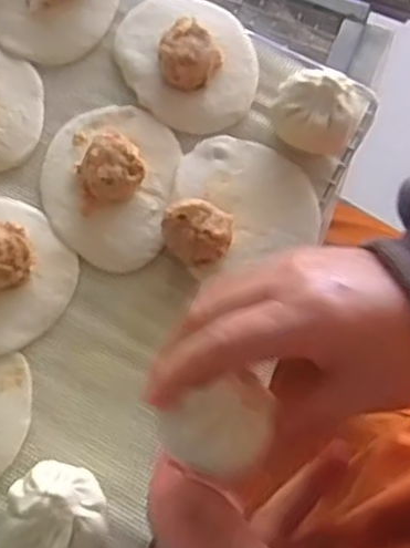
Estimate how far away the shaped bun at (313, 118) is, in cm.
47.3
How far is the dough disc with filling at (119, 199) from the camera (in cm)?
46.5
